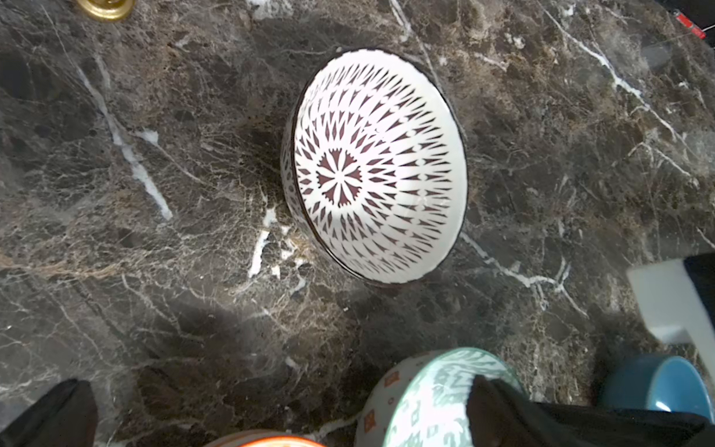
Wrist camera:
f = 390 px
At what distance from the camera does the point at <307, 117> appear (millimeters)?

about 196 millimeters

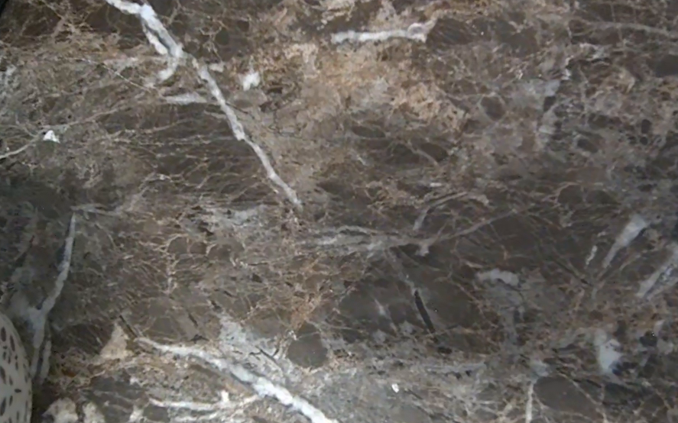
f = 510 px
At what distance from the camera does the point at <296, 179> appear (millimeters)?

about 225 millimeters

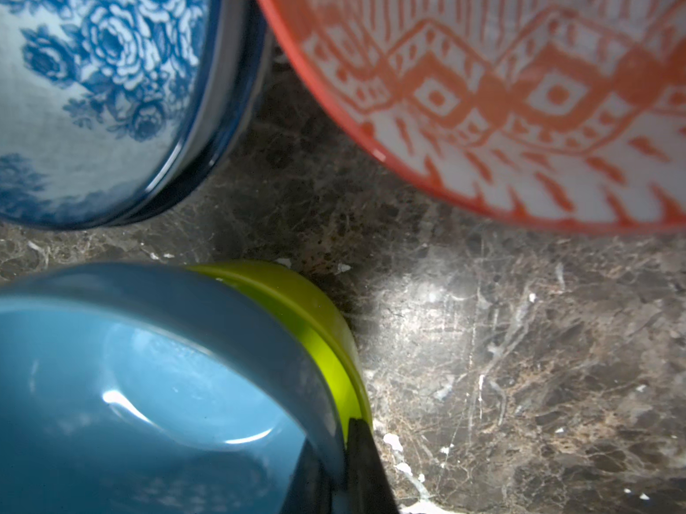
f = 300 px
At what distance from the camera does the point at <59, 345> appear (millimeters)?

about 88 millimeters

